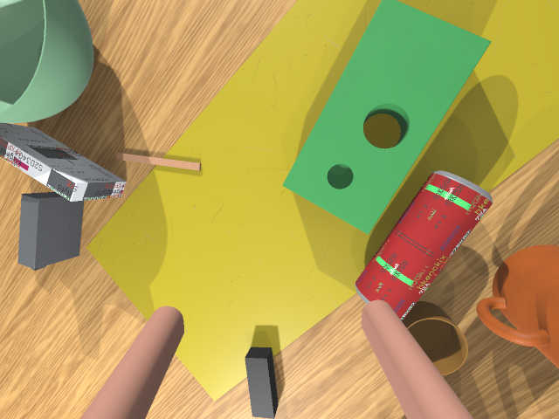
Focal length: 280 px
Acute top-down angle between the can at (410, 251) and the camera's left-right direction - 60°
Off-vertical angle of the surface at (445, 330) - 89°
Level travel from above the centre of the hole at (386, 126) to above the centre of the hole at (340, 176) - 5.7 cm
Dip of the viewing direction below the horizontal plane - 75°
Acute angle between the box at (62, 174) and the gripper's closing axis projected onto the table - 28°
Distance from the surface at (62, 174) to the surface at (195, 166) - 13.2 cm
